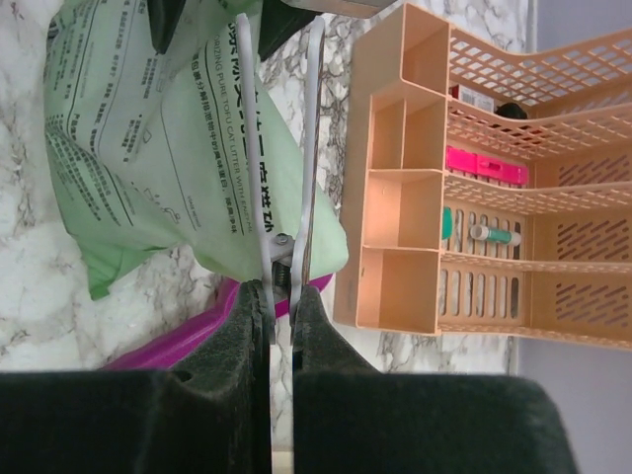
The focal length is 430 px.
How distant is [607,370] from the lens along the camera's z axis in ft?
1.742

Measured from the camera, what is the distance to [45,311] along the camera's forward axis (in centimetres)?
33.3

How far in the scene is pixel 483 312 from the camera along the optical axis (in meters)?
0.583

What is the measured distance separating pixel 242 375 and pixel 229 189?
6.05 inches

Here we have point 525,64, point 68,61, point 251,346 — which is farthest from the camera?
point 525,64

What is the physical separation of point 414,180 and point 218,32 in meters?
0.284

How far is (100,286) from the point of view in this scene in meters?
0.343

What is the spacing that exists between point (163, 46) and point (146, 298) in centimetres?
21.9

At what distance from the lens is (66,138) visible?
0.265 meters

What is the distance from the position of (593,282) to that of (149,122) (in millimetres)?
548

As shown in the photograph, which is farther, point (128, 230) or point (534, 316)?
point (534, 316)

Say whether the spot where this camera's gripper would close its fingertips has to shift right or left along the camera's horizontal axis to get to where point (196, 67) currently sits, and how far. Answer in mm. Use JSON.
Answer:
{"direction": "left", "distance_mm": 54}

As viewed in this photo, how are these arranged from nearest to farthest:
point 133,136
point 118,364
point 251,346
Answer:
point 251,346 → point 133,136 → point 118,364

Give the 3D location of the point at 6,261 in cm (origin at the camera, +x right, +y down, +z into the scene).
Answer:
(-24.1, 1.9, 32.2)

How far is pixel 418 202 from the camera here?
464 mm

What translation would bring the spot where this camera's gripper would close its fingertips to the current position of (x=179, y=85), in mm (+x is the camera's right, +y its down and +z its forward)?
(-65, -103, 84)

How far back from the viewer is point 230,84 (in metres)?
0.213

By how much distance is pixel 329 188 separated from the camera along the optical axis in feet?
1.558

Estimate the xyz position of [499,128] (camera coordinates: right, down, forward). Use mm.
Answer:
(220, -130, 520)

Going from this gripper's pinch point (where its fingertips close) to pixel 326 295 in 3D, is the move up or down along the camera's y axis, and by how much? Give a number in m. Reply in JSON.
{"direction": "down", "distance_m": 0.043}

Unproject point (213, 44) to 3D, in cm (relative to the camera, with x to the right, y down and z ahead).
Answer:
(-5.4, -10.0, 22.2)

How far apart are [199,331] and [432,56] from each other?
374 millimetres

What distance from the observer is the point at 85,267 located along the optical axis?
0.349 meters

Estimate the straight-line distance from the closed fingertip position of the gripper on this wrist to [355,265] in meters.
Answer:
0.299

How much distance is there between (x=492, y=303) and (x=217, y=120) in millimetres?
498

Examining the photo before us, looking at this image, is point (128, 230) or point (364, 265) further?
point (364, 265)

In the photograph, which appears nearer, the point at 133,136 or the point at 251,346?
the point at 251,346
